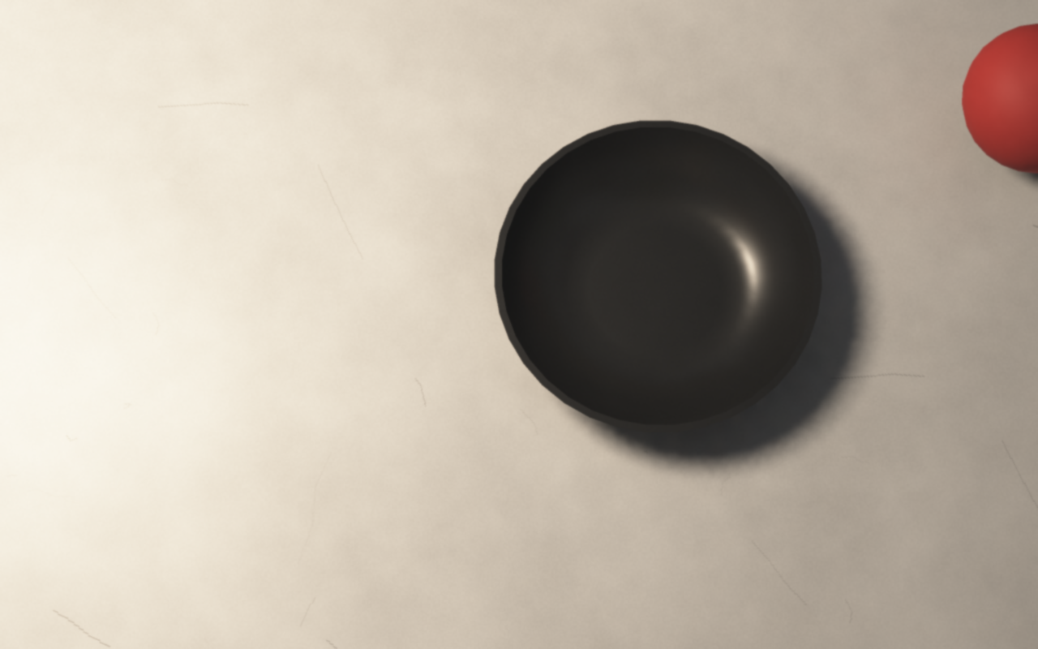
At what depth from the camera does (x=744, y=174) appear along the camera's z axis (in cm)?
92.7

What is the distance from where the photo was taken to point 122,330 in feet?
3.045

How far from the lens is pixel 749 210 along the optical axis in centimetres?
93.0

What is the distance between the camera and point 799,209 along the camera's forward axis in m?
0.915

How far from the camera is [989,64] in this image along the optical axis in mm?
912

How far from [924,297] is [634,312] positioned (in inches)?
4.66

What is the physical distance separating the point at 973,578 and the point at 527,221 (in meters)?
0.225

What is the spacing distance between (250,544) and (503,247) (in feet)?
0.503

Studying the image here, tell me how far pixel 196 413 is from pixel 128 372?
1.28 inches

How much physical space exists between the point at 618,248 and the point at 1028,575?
20.8 cm

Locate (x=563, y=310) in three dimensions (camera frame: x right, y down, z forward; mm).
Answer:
(18, -6, 925)

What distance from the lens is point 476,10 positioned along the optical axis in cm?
96.8

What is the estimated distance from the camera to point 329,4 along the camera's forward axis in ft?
3.178

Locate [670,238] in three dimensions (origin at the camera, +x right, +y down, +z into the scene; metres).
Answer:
(0.061, -0.035, 0.935)

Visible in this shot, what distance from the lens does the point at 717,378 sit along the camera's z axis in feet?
2.997

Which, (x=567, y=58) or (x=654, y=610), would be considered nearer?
(x=654, y=610)

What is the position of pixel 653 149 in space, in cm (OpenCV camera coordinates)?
(5.4, -7.1, 93.2)

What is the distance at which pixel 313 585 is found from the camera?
0.899 meters

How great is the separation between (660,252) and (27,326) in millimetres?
258
